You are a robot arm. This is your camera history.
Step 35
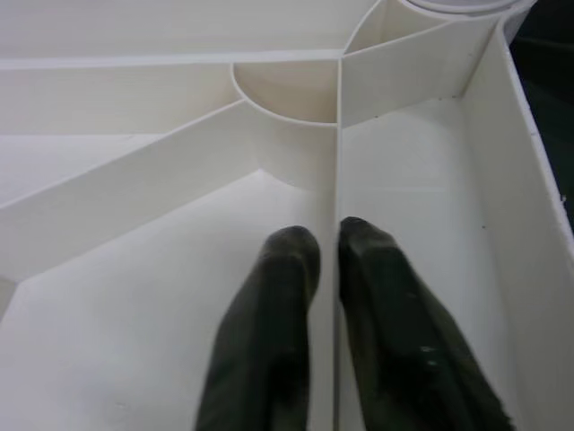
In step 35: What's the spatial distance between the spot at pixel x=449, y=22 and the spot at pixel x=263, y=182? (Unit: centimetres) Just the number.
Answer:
9.4
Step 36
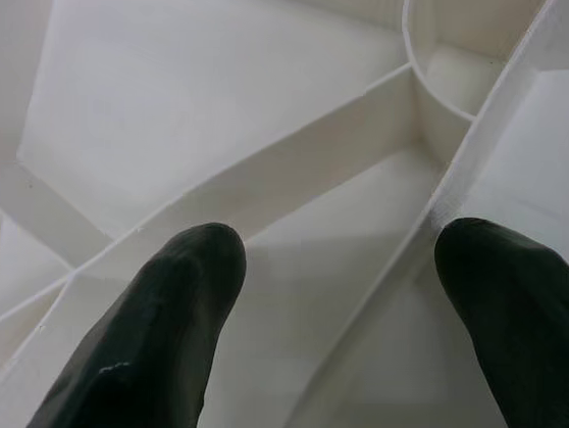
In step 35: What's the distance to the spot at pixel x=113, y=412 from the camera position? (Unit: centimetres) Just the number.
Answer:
11.6
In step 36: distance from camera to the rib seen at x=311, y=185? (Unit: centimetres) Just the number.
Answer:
11.8
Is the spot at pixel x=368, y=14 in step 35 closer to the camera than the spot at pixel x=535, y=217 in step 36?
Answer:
No.
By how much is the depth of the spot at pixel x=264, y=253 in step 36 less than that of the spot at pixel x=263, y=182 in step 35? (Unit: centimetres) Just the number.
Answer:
3.7
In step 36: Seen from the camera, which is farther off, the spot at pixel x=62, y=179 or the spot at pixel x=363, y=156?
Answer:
spot at pixel x=62, y=179
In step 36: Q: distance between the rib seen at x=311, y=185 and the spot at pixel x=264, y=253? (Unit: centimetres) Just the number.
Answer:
2.4
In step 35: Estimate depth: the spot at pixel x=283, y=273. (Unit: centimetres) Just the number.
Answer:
6.9
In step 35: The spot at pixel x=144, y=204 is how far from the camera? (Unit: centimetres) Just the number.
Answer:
15.0
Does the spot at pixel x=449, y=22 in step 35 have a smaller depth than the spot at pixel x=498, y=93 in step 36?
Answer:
No.
